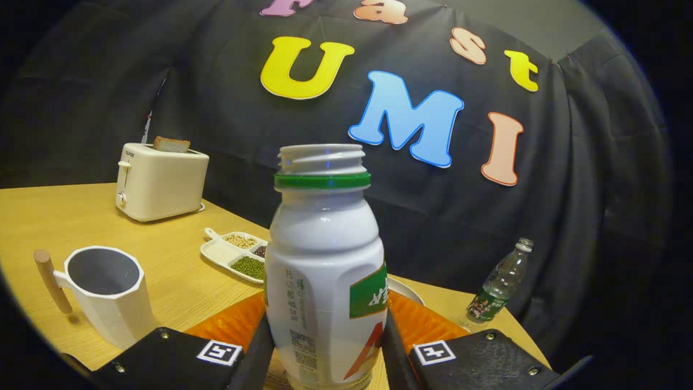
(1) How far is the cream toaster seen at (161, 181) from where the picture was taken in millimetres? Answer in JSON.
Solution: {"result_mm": 417}
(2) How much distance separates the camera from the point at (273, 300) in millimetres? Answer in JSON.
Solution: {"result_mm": 91}
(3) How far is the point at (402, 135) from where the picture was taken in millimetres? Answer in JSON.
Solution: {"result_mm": 710}
